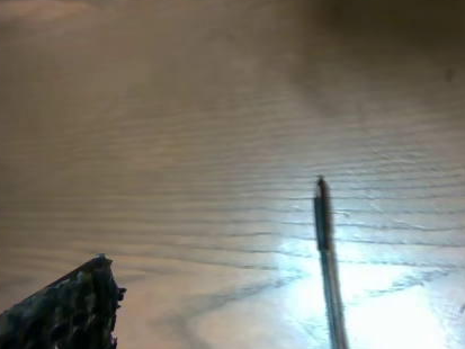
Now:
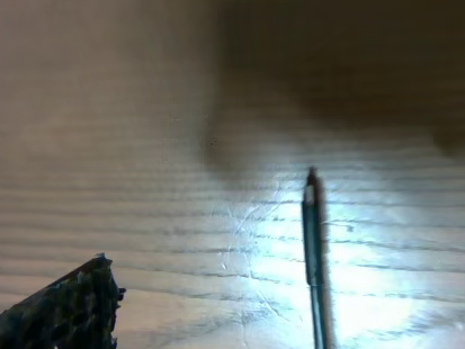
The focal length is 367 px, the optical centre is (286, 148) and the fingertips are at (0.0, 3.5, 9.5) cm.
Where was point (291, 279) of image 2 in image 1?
[309, 253]
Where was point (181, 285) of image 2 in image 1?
[235, 259]
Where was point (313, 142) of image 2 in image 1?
[320, 158]
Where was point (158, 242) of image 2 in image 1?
[219, 229]
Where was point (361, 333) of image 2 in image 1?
[358, 292]
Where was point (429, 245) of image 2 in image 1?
[400, 226]
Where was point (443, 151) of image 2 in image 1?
[404, 162]
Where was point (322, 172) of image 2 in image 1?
[326, 178]
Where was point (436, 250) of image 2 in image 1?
[404, 229]
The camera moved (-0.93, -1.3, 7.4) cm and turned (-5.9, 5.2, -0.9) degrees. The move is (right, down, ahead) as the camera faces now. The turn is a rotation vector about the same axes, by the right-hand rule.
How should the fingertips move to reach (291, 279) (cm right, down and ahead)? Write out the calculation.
Match in image 1: (309, 253)
Lens distortion: small
With the camera's turn undone = (309, 253) rotated by (5.9, -5.2, 0.9) degrees = (274, 213)
Parallax in y = 213 - 279 = -66 px
Pixels from centre = 213 - 148 = 65 px
Depth = (focal length * move down - pixels from centre * move ahead) / parallax = (367 * (-1.3) - 65 * 7.4) / (-66) = (-477.1 - 481) / (-66) = -958.1 / (-66) = 14.5 cm
Right of the camera = (x - centre x) * depth / focal length = (291 - 286) * 14.5 / 367 = 0.2 cm
Down from the camera = (y - centre y) * depth / focal length = (279 - 148) * 14.5 / 367 = 5.2 cm
From the fingertips = (right, down, depth) - fingertips = (0.2, 5.2, 14.5) - (0.0, 3.5, 9.5) = (0.2, 1.7, 5.0) cm
Between the fingers? no
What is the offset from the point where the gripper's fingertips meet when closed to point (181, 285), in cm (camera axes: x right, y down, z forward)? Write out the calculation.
Match in image 1: (235, 259)
Lens distortion: small
With the camera's turn undone = (235, 259) rotated by (5.9, -5.2, 0.9) degrees = (201, 219)
Parallax in y = 219 - 285 = -66 px
Pixels from centre = 219 - 148 = 71 px
Depth = (focal length * move down - pixels from centre * move ahead) / parallax = (367 * (-1.3) - 71 * 7.4) / (-66) = (-477.1 - 525.4) / (-66) = -1002.5 / (-66) = 15.2 cm
Right of the camera = (x - centre x) * depth / focal length = (181 - 286) * 15.2 / 367 = -4.3 cm
Down from the camera = (y - centre y) * depth / focal length = (285 - 148) * 15.2 / 367 = 5.7 cm
From the fingertips = (right, down, depth) - fingertips = (-4.3, 5.7, 15.2) - (0.0, 3.5, 9.5) = (-4.3, 2.2, 5.7) cm
Between the fingers? no
